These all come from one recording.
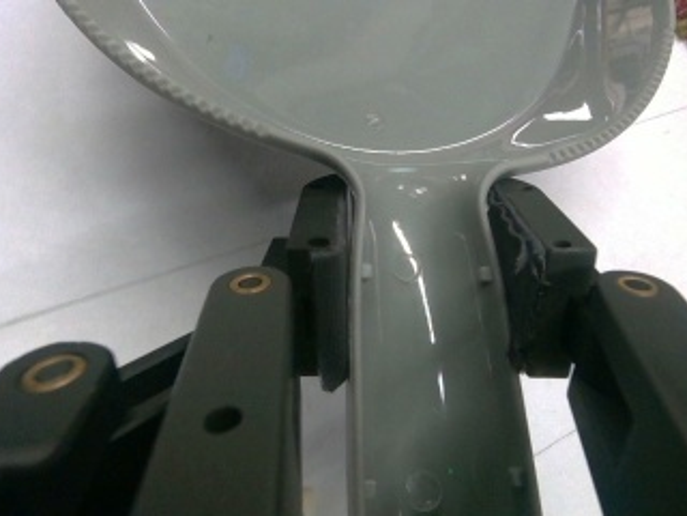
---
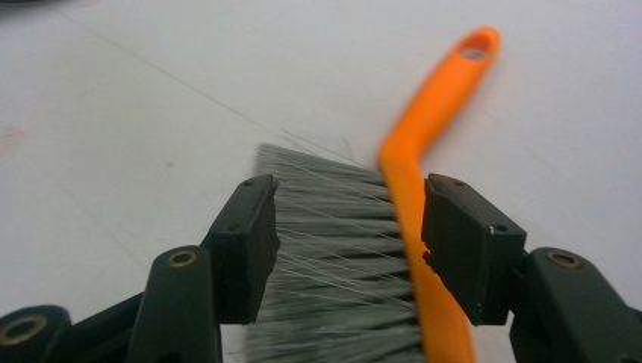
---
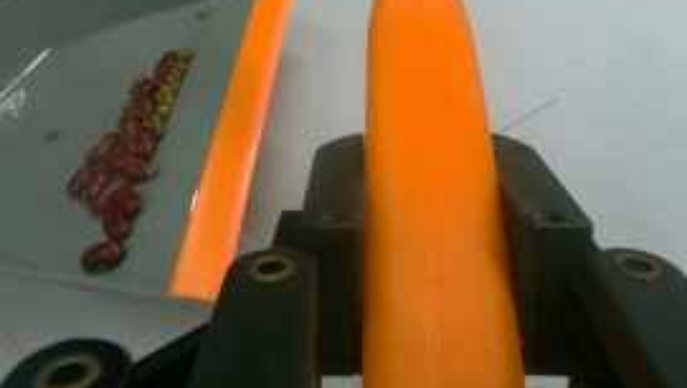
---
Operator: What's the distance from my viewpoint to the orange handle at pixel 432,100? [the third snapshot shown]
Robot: Approx. 100 millimeters.
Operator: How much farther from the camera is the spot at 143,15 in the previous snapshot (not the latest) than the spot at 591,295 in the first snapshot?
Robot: 182 millimeters.
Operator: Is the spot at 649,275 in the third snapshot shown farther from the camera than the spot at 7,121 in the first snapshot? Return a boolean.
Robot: False
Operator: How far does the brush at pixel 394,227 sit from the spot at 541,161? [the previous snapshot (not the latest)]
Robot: Approx. 81 millimeters.
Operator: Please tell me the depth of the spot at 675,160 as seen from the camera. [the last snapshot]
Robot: Approx. 230 millimeters.
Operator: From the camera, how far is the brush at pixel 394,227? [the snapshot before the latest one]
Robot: Approx. 136 millimeters.
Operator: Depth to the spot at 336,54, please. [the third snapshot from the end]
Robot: Approx. 134 millimeters.
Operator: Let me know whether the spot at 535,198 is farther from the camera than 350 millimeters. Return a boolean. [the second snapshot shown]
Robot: False
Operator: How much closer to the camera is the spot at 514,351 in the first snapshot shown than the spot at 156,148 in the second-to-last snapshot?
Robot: 104 millimeters.
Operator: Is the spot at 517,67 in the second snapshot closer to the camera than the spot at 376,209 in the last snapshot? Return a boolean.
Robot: False
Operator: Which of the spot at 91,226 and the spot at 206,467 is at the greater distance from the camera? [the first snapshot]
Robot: The spot at 91,226.
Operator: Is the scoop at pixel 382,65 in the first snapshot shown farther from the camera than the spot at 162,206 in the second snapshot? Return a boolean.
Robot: False
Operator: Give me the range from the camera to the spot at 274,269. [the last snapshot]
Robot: Approx. 74 millimeters.
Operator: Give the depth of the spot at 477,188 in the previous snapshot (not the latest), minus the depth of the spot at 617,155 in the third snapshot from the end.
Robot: -33 millimeters.
